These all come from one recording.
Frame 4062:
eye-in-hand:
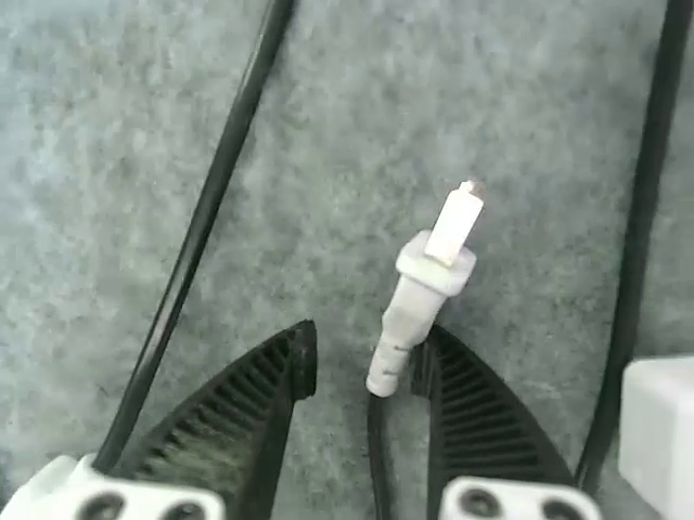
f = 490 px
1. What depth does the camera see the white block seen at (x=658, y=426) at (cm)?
Around 10.1 centimeters
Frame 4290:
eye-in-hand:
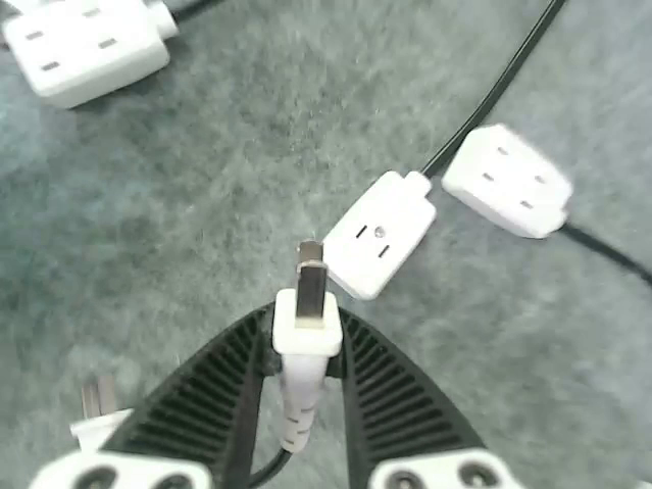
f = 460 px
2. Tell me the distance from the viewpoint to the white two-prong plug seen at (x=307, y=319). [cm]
Around 11.4 centimeters
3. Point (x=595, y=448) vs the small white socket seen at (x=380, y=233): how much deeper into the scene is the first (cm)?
Around 3.0 centimeters
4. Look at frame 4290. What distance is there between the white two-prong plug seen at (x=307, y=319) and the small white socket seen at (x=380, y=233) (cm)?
Around 7.7 centimeters
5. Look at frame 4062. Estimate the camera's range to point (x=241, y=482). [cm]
Around 8.6 centimeters
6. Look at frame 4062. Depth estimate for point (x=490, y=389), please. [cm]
Around 9.8 centimeters
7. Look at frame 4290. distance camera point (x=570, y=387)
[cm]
Around 21.2 centimeters
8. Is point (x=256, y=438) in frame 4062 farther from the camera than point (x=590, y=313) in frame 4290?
Nope
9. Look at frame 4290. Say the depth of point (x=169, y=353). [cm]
Around 19.1 centimeters
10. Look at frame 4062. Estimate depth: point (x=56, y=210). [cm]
Around 12.3 centimeters
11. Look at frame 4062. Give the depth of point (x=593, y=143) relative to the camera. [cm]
Around 11.0 centimeters
